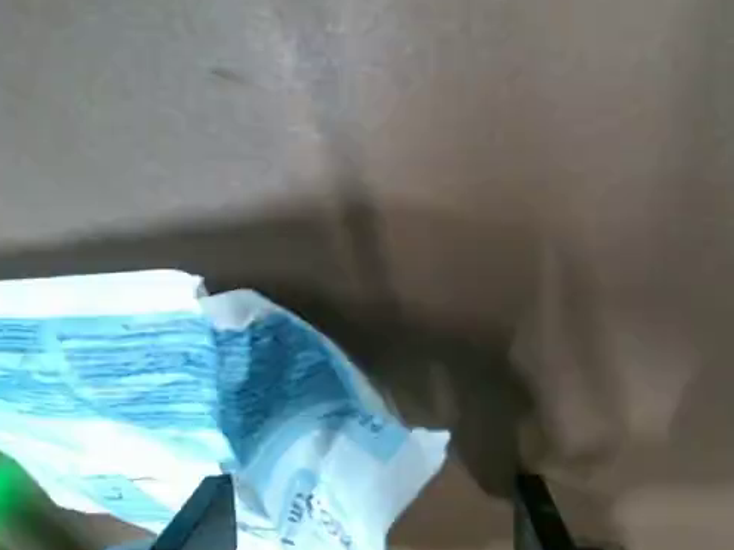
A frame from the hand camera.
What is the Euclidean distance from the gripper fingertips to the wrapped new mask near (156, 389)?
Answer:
about 6 centimeters
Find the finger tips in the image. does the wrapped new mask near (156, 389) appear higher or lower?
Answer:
higher
